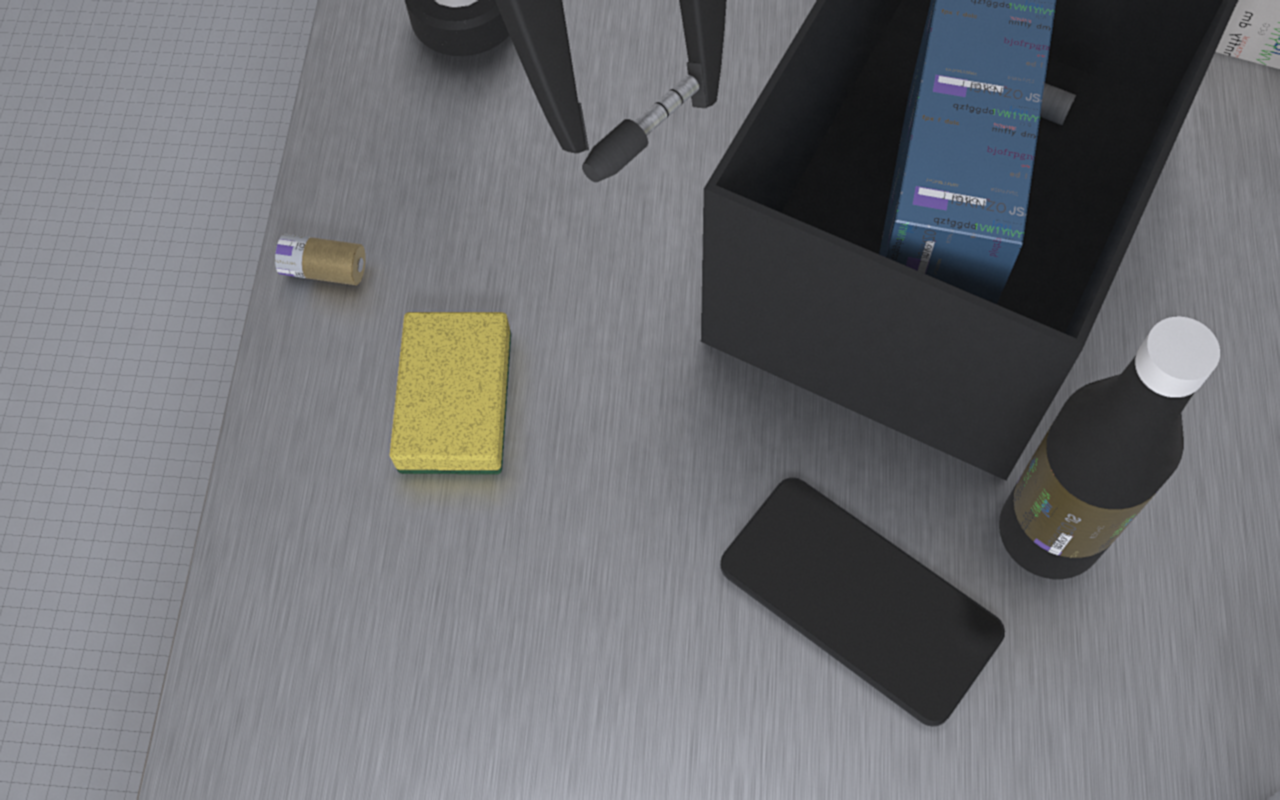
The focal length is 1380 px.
The distance from the sponge at x=451, y=393 to the phone at x=863, y=600 is 266 millimetres.
The distance from the bottle at x=1107, y=454 to the battery at x=320, y=259 is 480 millimetres.
The distance from pixel x=911, y=170 to pixel x=1157, y=349 is 170 millimetres.
The distance from pixel x=1065, y=132 to pixel x=129, y=565 is 1202 millimetres.
The distance from pixel x=369, y=263 to pixel x=1096, y=422 is 463 millimetres.
The bottle at x=1107, y=454 appears at a camera distance of 639 millimetres.
The distance between the camera and the sponge at x=451, y=393 comes out to 809 millimetres.
From the viewpoint of this photo, the phone at x=863, y=600 is 767 millimetres away.
